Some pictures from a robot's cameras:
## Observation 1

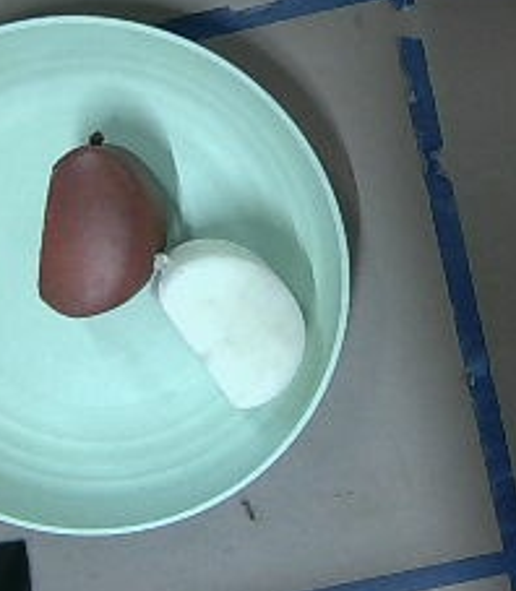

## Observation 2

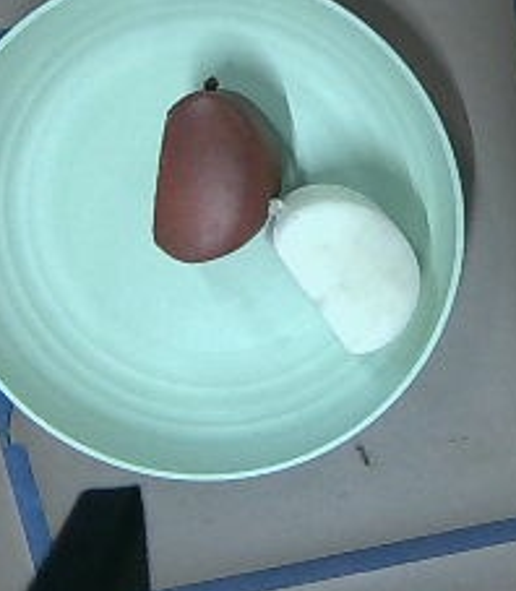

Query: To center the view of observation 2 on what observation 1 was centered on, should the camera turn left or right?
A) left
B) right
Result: B
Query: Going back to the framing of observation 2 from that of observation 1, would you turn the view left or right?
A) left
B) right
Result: A
